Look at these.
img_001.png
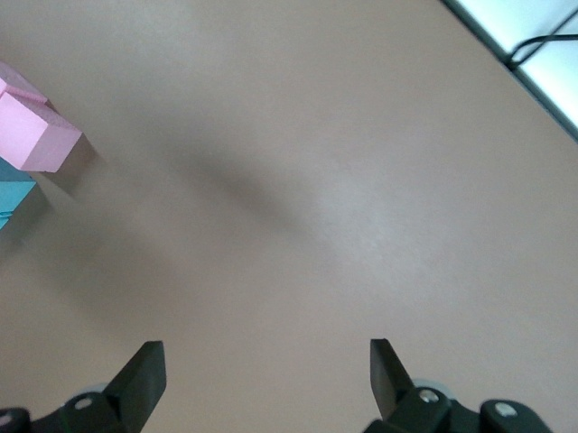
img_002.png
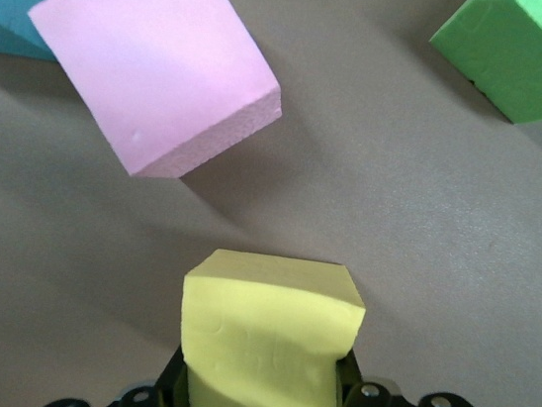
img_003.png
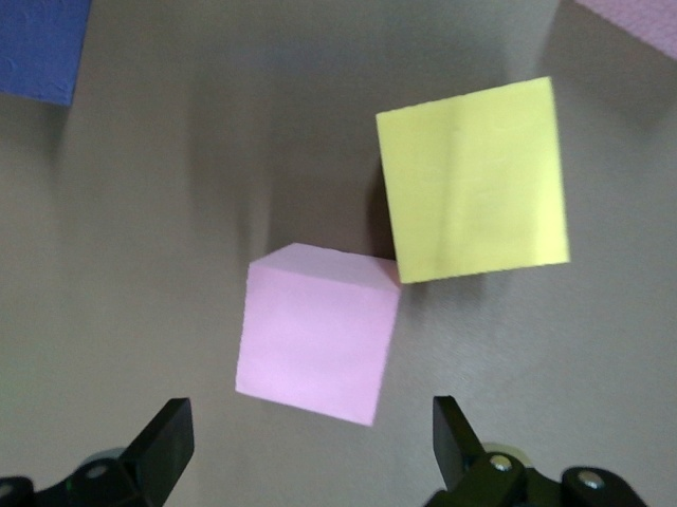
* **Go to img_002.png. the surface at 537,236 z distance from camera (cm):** 18
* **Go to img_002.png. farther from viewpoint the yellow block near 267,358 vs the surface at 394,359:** surface at 394,359
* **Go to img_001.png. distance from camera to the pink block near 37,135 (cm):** 37
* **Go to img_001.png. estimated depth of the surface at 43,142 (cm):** 38
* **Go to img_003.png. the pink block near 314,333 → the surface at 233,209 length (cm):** 10
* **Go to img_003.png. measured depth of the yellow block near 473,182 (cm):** 14
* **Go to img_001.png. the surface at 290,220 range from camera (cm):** 43
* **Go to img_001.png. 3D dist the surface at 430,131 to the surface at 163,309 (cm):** 40
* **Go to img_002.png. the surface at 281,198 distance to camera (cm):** 19
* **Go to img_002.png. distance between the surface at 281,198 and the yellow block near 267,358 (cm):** 8
